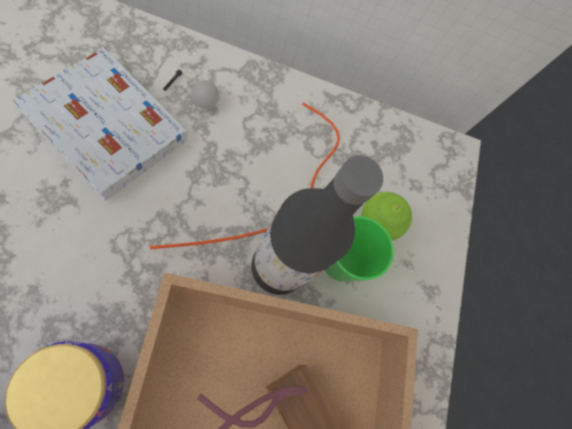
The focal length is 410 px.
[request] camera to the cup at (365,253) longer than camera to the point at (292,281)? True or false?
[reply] True
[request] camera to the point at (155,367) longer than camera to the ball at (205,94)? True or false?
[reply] False
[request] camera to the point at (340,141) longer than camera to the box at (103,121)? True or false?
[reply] True
